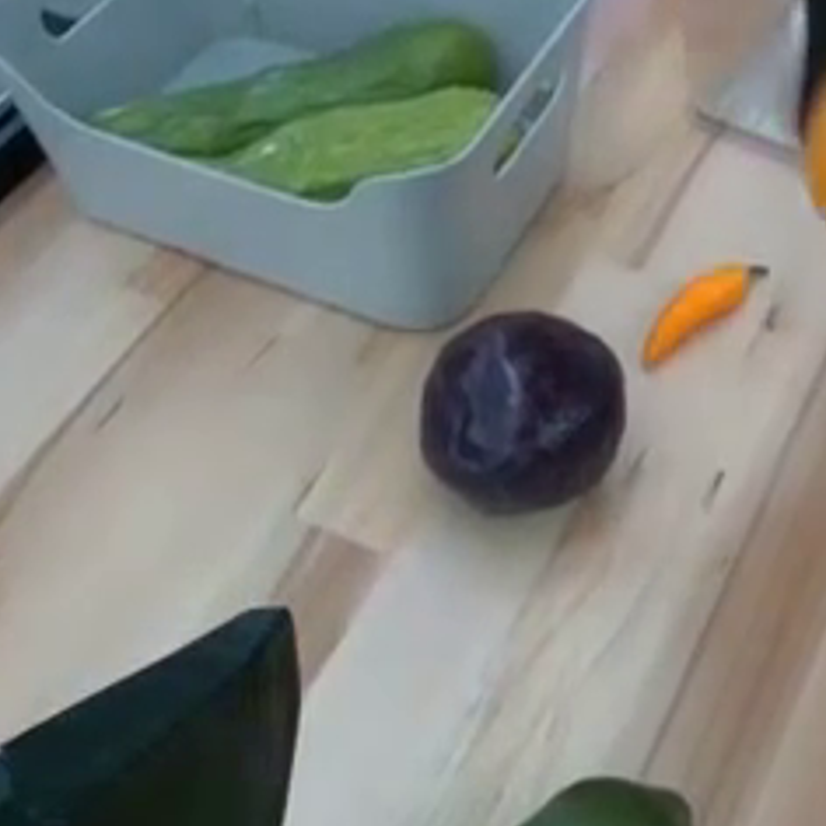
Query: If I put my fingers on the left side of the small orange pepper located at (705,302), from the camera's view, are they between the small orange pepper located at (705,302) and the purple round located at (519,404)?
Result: yes
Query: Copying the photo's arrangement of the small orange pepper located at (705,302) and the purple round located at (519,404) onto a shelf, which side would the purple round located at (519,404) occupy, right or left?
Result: left
